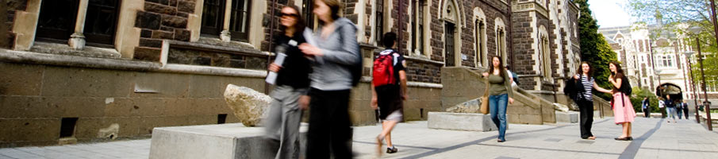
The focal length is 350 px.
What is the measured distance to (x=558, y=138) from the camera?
255 inches

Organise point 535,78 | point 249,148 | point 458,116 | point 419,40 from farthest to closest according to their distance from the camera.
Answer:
point 535,78 → point 419,40 → point 458,116 → point 249,148

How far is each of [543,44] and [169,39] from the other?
22491 mm

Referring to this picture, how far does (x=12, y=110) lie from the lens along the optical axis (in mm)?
4742

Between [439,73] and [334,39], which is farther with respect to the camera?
[439,73]

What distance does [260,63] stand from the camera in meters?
7.88

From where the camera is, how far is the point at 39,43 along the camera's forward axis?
5.26 meters

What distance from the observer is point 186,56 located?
21.9 feet

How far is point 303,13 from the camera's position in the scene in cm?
905

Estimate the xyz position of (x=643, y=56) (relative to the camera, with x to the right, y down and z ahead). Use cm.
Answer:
(5670, -450, 6938)

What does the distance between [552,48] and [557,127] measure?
15596mm

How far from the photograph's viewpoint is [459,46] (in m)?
15.7

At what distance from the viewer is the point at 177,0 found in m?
6.70

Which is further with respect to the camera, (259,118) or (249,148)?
(259,118)

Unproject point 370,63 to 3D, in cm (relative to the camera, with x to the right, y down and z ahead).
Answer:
(32, -41, 930)

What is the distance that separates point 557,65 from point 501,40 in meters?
6.21

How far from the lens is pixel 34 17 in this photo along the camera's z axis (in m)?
5.21

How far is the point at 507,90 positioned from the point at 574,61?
89.6ft

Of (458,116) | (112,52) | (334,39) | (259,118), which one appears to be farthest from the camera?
(458,116)

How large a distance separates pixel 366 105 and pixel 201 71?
4.11 metres

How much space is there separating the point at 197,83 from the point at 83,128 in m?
1.89

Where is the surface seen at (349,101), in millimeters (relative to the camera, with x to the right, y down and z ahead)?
(-60, 137, 2186)

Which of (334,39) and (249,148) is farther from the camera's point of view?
(249,148)
